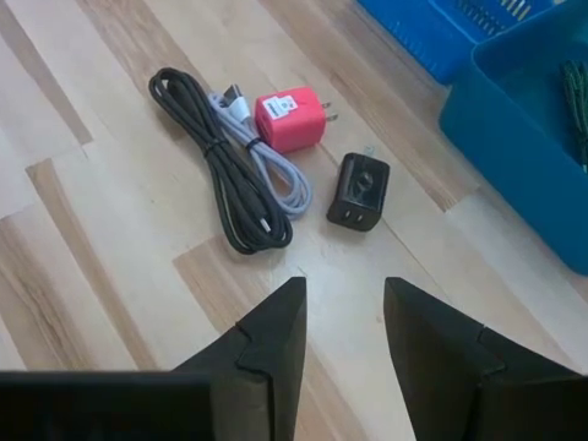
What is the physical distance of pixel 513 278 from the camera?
273 mm

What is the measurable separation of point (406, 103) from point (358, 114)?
1.83 inches

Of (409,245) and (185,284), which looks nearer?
(185,284)

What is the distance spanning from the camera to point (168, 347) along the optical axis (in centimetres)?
22.1

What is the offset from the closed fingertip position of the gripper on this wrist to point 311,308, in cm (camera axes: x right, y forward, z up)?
(-0.4, 13.4, -3.4)

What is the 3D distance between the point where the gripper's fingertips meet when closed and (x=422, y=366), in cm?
3.3

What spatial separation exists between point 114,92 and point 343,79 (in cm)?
17.5

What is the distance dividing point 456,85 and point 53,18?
0.305m

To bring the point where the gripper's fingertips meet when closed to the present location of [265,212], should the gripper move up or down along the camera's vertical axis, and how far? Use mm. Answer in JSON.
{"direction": "up", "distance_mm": 24}

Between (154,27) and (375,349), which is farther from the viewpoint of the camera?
(154,27)

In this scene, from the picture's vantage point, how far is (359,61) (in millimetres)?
339

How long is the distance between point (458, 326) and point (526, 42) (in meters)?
0.350

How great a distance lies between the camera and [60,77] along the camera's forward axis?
0.284 meters

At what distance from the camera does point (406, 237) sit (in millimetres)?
273

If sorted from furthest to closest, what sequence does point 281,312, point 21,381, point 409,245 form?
point 409,245 > point 281,312 > point 21,381

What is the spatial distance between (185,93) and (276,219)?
4.25 inches

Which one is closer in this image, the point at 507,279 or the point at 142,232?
the point at 142,232

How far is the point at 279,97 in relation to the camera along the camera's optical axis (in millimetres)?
269

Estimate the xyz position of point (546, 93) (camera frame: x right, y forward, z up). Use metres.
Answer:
(0.235, 0.358, 0.118)

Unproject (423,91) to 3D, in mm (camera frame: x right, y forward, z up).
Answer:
(111, 336, 111)

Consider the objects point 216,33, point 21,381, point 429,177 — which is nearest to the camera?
point 21,381

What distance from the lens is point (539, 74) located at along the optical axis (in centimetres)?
36.8

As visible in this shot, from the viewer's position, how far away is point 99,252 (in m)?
0.237

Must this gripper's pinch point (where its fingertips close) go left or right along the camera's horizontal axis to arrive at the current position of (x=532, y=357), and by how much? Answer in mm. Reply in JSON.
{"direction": "right", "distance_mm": 24}

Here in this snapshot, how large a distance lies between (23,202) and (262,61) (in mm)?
196

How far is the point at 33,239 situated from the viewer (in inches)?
9.20

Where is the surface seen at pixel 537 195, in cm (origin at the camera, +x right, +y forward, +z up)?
(17.1, 27.1, 1.8)
